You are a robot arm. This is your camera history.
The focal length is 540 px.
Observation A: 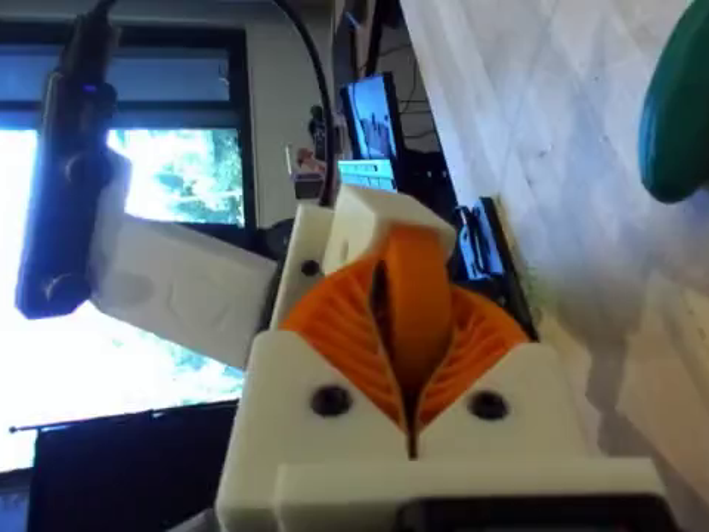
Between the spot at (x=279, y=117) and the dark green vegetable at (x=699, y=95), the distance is 2.89 metres.
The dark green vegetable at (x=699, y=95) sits 0.20 metres from the camera.
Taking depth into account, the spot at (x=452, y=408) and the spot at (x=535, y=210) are 0.28 metres apart.
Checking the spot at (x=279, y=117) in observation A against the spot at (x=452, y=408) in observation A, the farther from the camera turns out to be the spot at (x=279, y=117) in observation A.
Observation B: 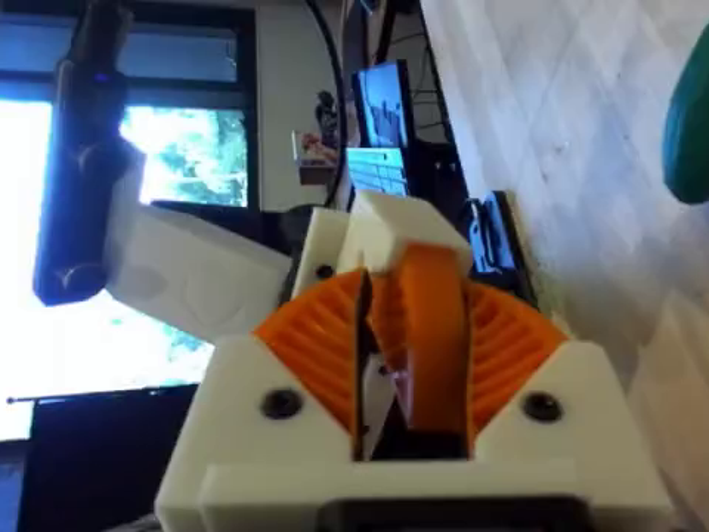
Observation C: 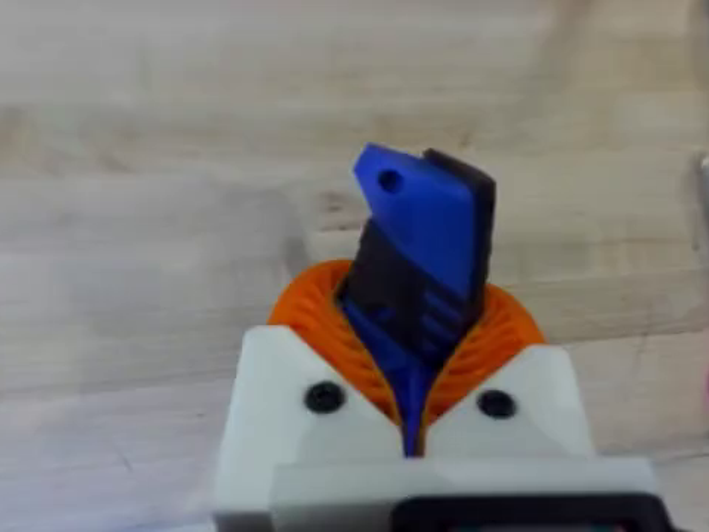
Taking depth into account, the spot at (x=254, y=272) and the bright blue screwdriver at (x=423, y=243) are 0.22 metres apart.
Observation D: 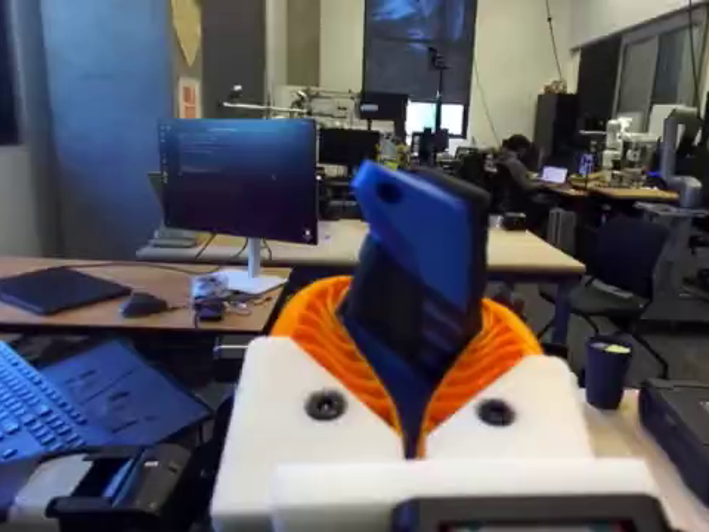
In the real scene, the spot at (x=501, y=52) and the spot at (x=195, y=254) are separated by 5.73 metres, point to point.
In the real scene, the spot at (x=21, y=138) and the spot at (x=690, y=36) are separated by 5.88 metres, point to point.
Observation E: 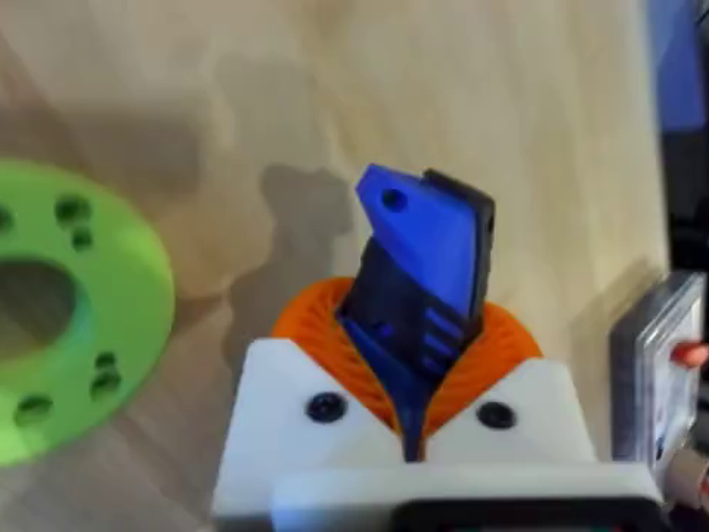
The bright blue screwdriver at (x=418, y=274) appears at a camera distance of 0.16 metres.
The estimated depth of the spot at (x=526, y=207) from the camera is 0.34 metres.
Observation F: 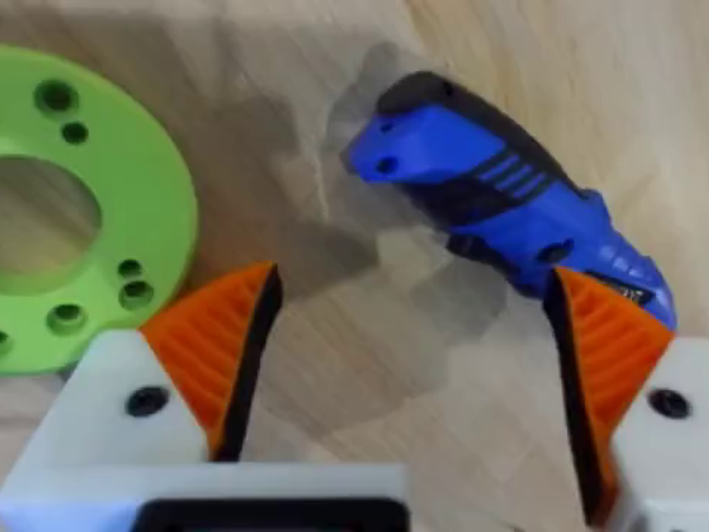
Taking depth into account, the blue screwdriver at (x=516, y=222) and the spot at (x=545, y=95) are 0.07 metres apart.
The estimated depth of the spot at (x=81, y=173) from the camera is 0.15 metres.
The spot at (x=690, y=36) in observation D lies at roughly 5.22 metres from the camera.
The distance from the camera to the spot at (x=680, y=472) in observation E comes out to 0.56 metres.
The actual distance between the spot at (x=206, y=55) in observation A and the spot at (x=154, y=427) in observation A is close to 2.08 metres.
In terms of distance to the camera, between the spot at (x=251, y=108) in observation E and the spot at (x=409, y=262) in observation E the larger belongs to the spot at (x=251, y=108) in observation E.
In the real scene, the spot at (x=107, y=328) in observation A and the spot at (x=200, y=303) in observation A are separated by 2.45 metres, point to point.
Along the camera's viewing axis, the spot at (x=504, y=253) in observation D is 2.23 metres out.
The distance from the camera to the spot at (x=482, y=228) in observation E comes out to 0.16 metres.
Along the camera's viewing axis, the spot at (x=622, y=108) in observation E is 0.40 metres out.
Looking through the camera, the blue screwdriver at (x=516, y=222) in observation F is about 0.19 metres away.
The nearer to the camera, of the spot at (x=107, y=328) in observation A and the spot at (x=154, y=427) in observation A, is the spot at (x=154, y=427) in observation A.
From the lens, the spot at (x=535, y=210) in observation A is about 0.39 metres away.
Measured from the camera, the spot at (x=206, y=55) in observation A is 3.10 metres away.
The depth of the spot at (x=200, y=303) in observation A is 0.28 metres.
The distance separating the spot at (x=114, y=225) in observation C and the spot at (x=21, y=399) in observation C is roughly 0.12 metres.
